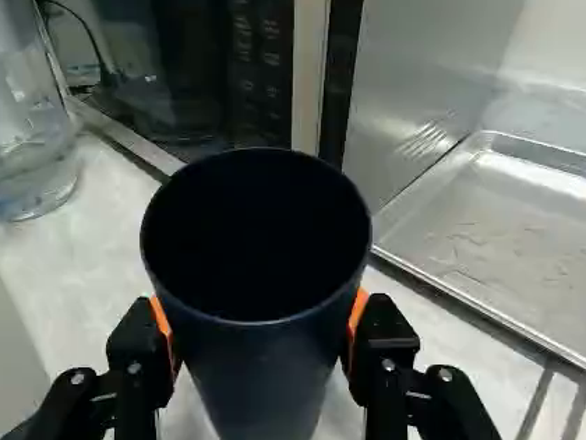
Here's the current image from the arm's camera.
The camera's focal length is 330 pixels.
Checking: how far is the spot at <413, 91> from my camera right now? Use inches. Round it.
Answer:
11
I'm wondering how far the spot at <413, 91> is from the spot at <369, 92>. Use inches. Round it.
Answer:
3
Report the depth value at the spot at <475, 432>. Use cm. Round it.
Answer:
10
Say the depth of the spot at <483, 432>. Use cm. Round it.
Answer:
10
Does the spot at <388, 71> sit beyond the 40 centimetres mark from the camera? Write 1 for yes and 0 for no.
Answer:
0
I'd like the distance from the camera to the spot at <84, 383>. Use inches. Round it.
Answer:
4
